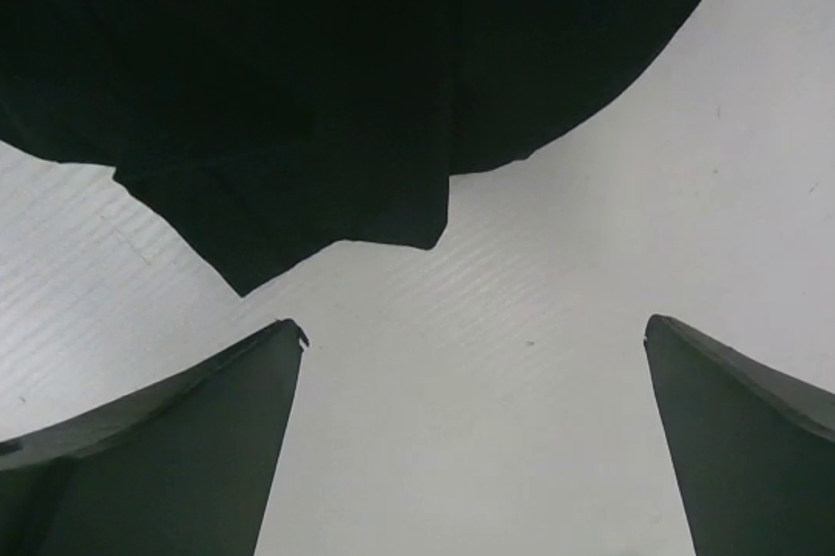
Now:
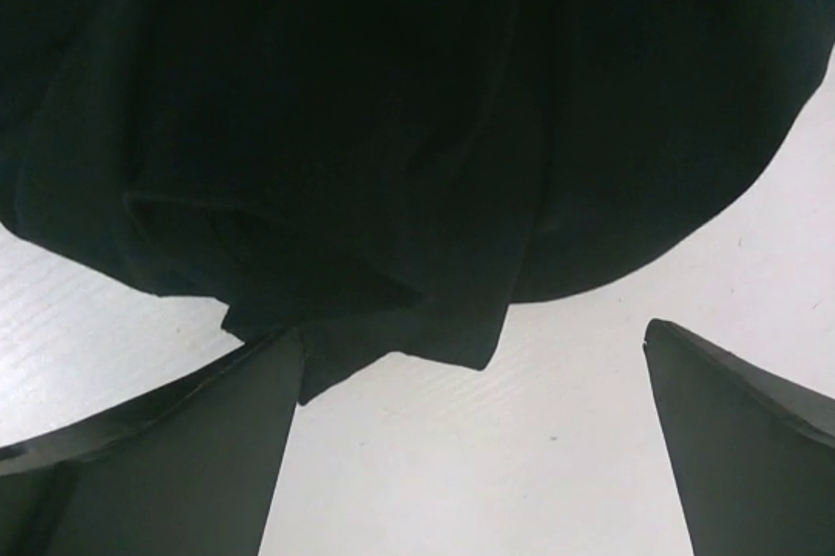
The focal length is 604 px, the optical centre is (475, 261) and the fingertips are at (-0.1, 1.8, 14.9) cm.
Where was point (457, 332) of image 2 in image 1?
[398, 211]
